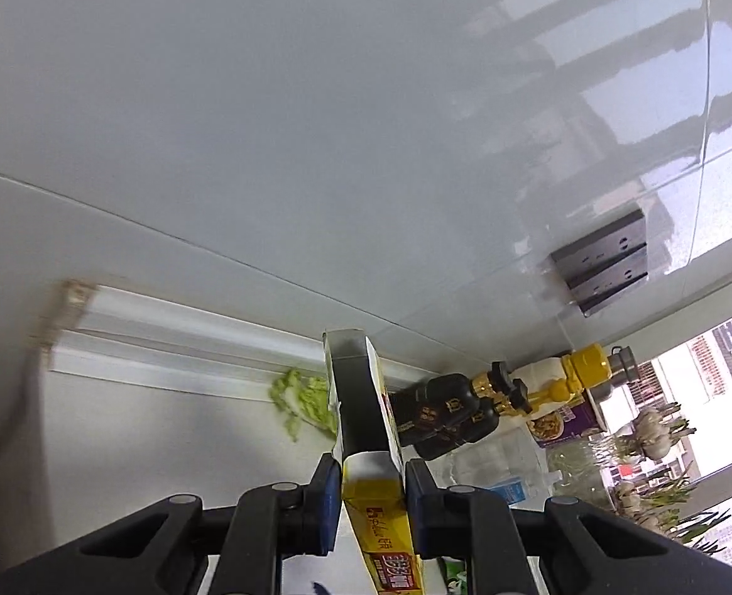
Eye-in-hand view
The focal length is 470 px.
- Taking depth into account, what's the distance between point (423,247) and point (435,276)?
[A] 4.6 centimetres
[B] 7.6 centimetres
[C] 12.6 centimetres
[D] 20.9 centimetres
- [A] 4.6 centimetres
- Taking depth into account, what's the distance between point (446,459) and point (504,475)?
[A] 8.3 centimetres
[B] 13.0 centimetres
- [A] 8.3 centimetres
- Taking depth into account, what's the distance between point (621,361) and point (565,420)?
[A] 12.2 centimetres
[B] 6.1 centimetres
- [A] 12.2 centimetres
